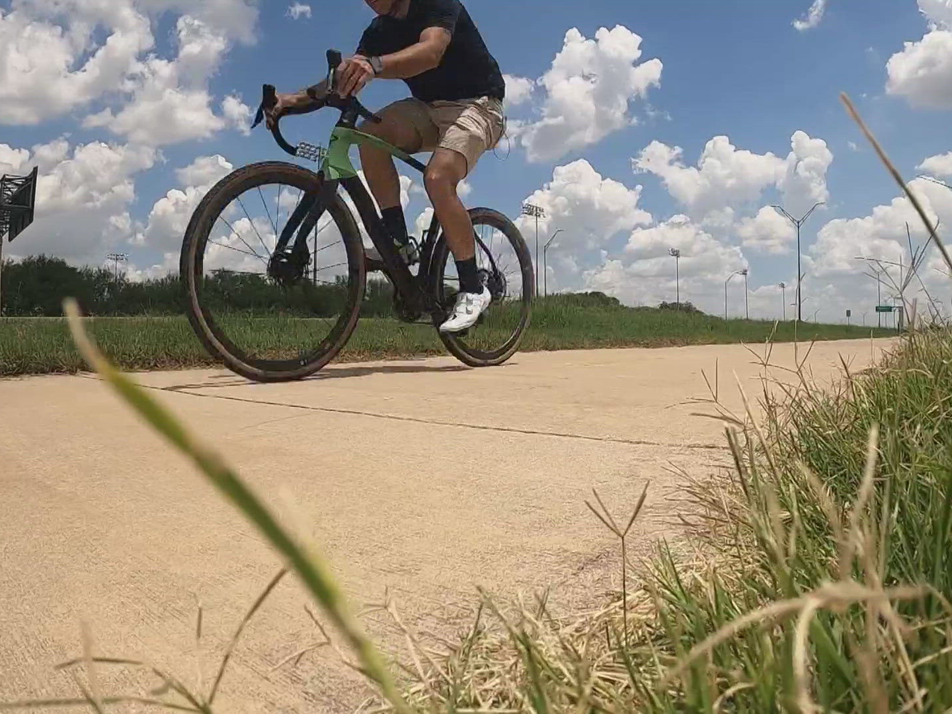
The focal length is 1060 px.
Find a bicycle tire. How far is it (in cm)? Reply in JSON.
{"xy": [197, 266], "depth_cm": 326.7}
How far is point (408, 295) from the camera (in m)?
3.834
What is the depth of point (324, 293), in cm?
364.6
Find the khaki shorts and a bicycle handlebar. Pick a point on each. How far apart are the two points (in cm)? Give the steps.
Khaki shorts: pixel (451, 125), depth ≈ 365.9 cm
Bicycle handlebar: pixel (315, 106), depth ≈ 343.1 cm
Offset in the image plane ≈ 40.4 cm
Depth offset = 365.9 - 343.1 = 22.8 cm
Distance = sqrt(offset in the image plane^2 + depth offset^2) = sqrt(40.4^2 + 22.8^2) = 46.4 cm
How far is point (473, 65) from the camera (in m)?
3.704
